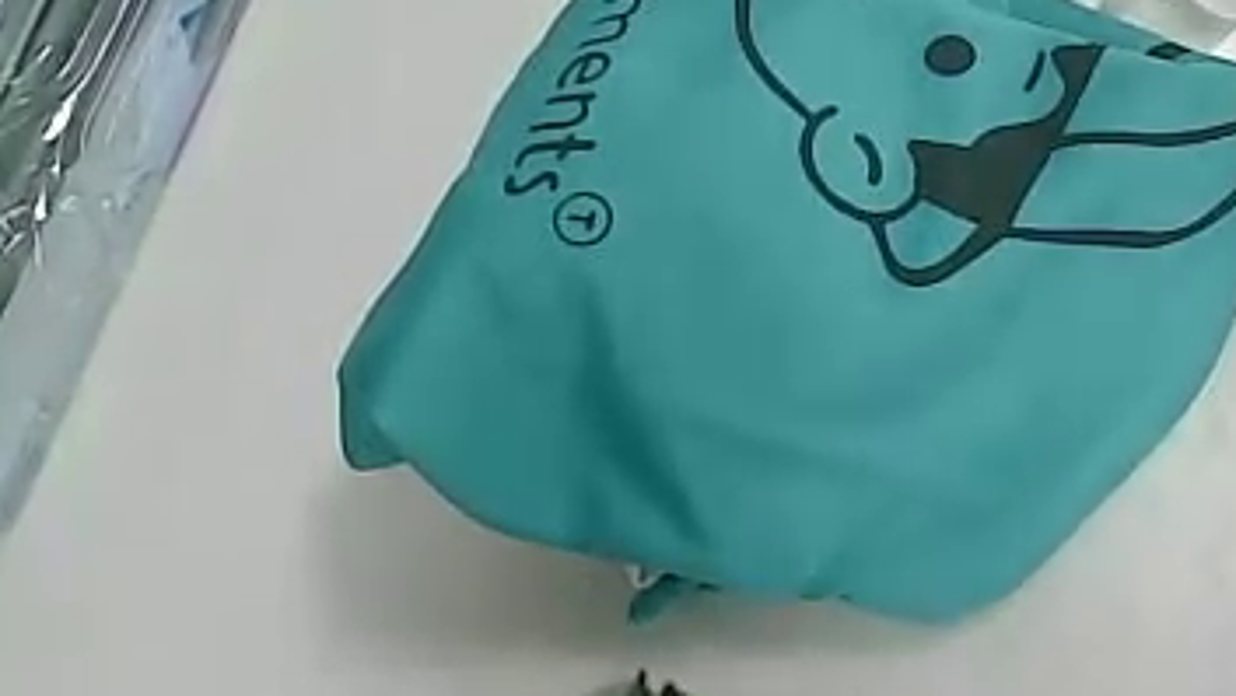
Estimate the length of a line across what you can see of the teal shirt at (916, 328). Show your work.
Actual size ≈ 15.8 cm
Opposite edges: (502, 101), (1143, 453)
Size in the image = √((1143 - 502)² + (453 - 101)²) = 731 px
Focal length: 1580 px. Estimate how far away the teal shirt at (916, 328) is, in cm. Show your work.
Distance from the camera = focal length · actual size / size in the image = 1580 · 15.8 / 731 = 34.2 cm
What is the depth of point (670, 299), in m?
0.31
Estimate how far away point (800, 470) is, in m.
0.31
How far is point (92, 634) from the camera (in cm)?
43.2
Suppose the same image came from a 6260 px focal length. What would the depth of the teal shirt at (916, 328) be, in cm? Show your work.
Distance from the camera = focal length · actual size / size in the image = 6260 · 15.8 / 731 = 135.3 cm
